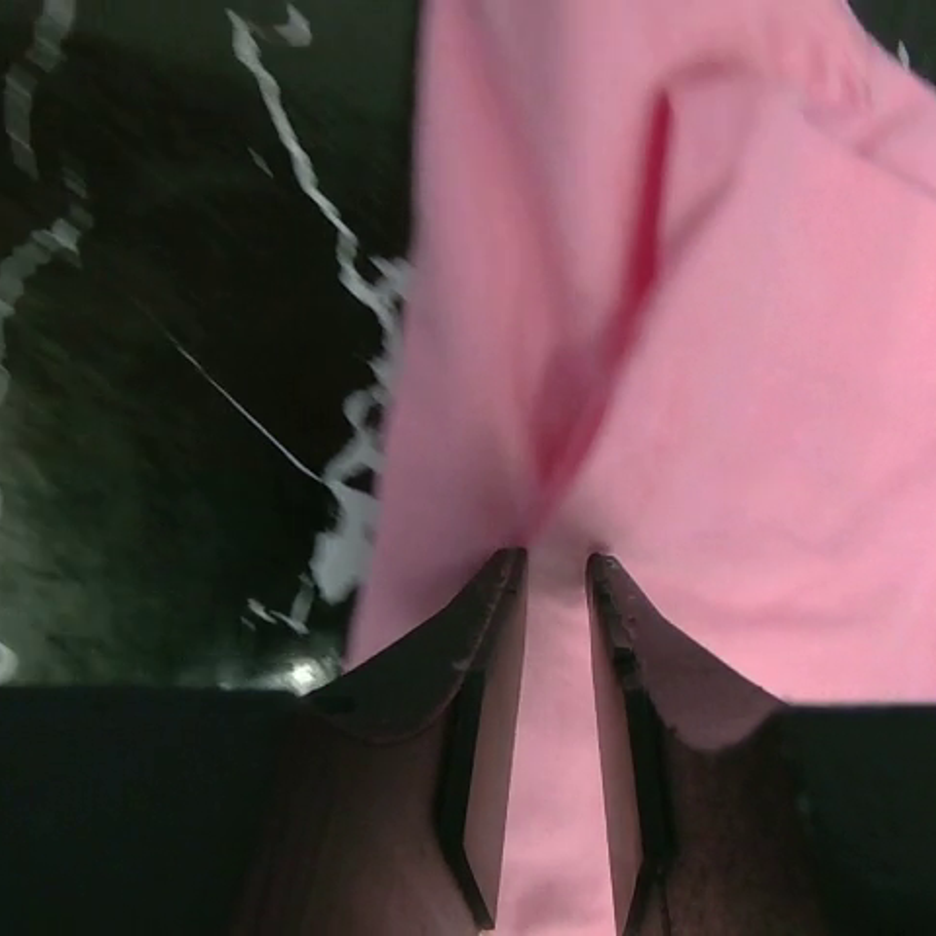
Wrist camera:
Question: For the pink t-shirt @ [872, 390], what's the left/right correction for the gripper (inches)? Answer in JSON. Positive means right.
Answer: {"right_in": 3.0}

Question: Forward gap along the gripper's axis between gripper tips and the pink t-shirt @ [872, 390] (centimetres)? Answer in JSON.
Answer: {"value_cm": 5.1}

